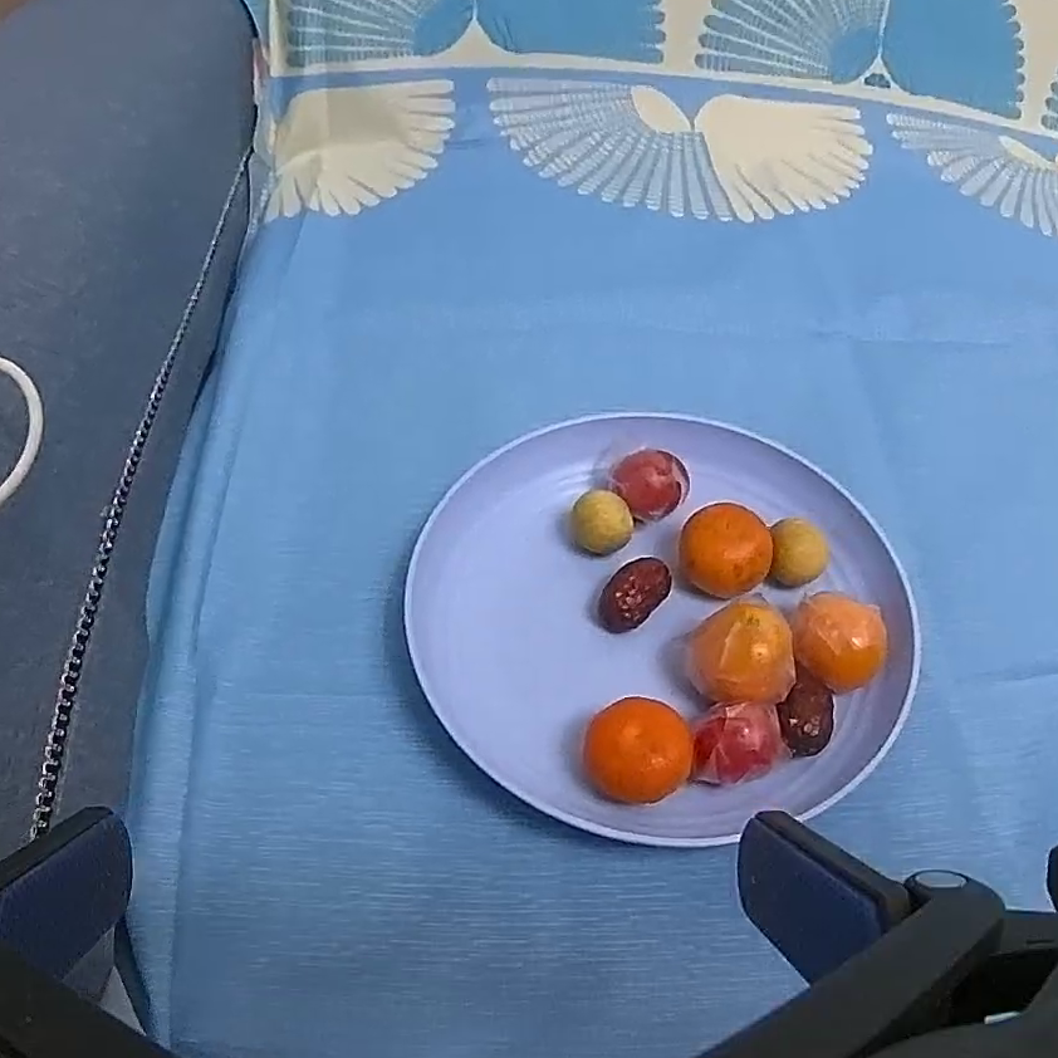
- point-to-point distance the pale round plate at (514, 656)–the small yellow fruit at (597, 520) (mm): 66
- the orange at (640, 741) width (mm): 37
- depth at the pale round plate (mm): 355
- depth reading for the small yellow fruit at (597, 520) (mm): 372
